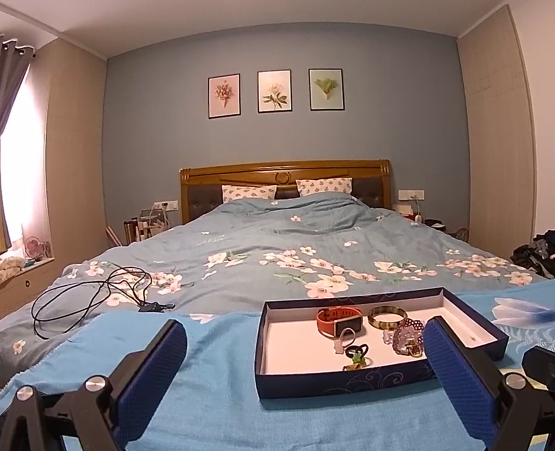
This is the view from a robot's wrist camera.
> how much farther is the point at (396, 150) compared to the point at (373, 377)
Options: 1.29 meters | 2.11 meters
2.11 meters
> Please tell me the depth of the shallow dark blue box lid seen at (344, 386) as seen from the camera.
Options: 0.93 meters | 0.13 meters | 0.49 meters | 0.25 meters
0.25 meters
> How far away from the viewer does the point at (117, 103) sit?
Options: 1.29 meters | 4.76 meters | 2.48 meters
2.48 meters
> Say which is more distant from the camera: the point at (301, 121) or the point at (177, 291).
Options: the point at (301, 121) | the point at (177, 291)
the point at (301, 121)
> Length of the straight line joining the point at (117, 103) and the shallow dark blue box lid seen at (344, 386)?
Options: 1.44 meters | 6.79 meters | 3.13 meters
3.13 meters
